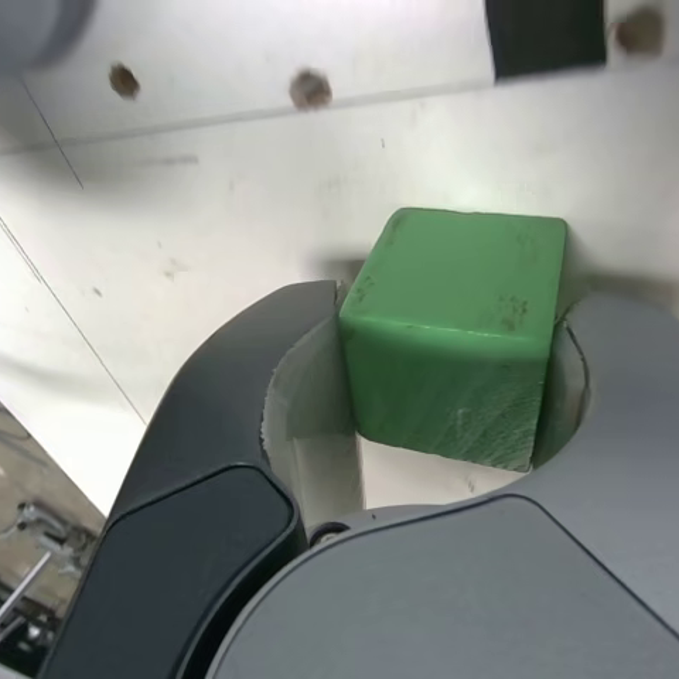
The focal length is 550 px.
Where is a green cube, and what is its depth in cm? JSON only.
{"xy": [461, 324], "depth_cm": 10.0}
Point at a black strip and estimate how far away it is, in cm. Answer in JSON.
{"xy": [545, 36], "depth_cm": 10.0}
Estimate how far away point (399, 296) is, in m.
0.107
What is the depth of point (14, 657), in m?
3.584
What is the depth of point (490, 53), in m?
0.106
